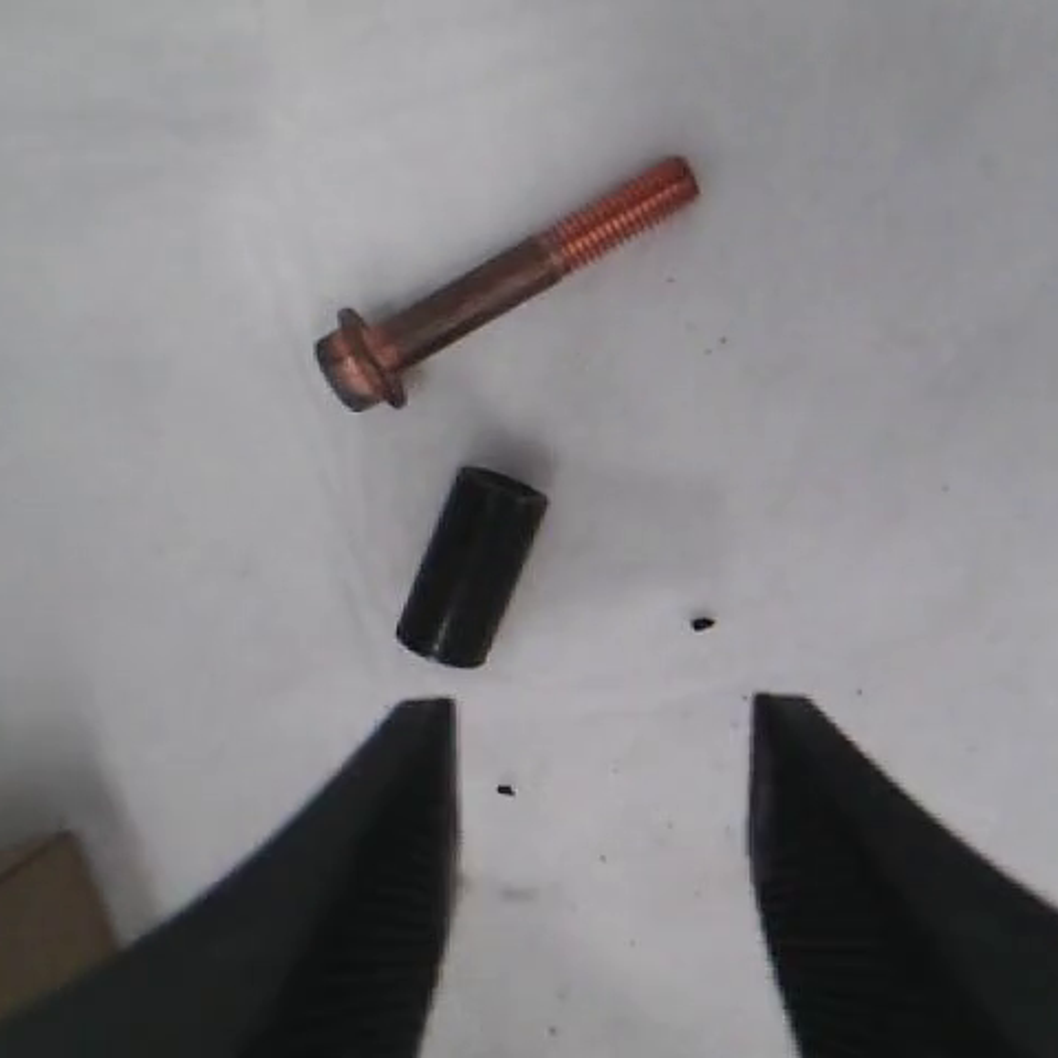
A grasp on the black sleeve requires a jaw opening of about 0.7 inches.
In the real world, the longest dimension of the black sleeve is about 1.5 inches.
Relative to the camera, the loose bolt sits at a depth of 7.9 inches.
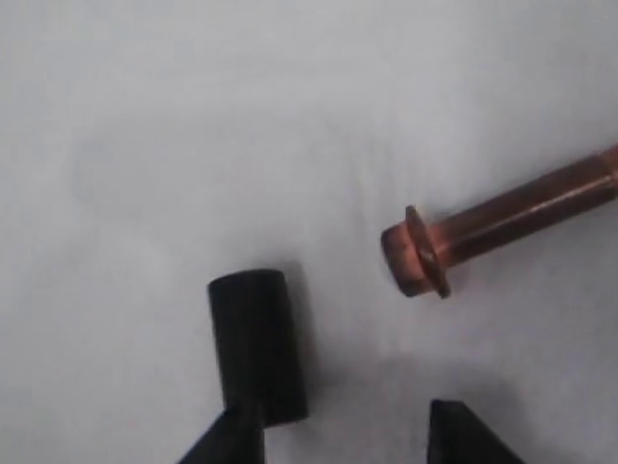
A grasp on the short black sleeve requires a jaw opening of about 0.8 inches.
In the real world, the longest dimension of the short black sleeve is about 1.4 inches.
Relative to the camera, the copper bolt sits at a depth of 5.2 inches.
